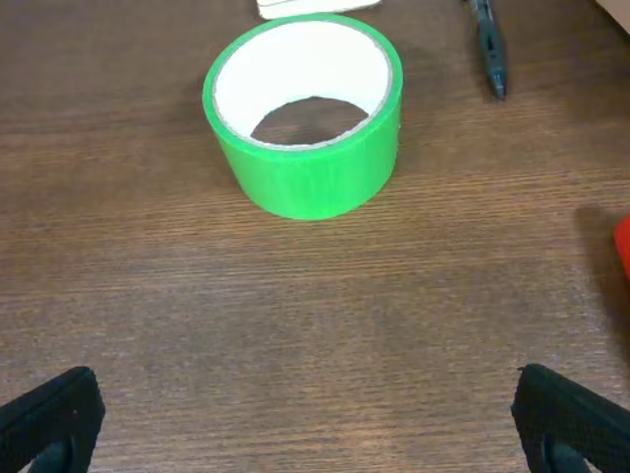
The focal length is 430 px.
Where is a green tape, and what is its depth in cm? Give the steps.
Position in the image: (313, 171)
Edges: (206, 117), (399, 117)
Size in the image = 399 - 206 = 193 px
Real size ~ 8.2 cm
Distance = focal length * real size / size in the image = 430 * 8.2 / 193 = 18.3 cm
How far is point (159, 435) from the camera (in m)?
0.17
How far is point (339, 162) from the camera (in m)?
0.17
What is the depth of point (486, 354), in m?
0.17
